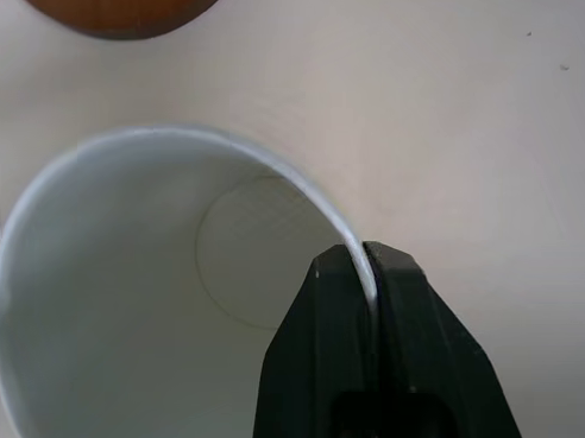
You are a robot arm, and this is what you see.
Input: Which has the larger depth value, the point at (400, 273) or the point at (327, 63)?
Output: point at (327, 63)
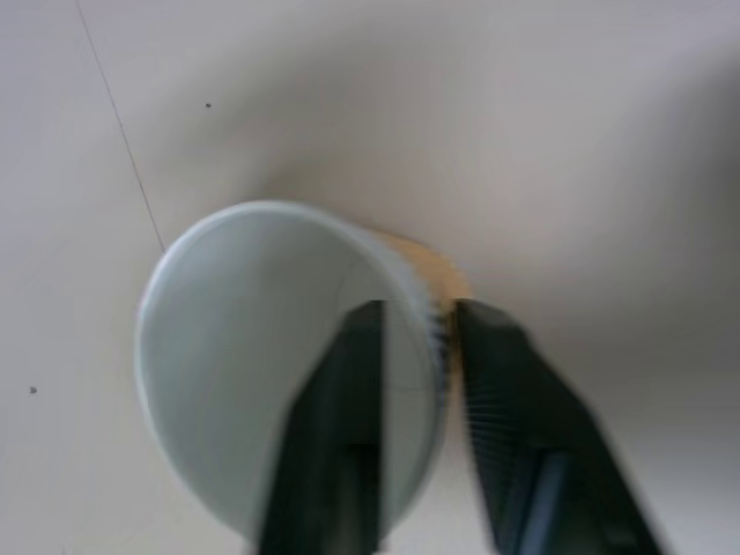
Input: Which has the larger depth value, the point at (197, 479) or the point at (507, 363)?
Output: point at (197, 479)
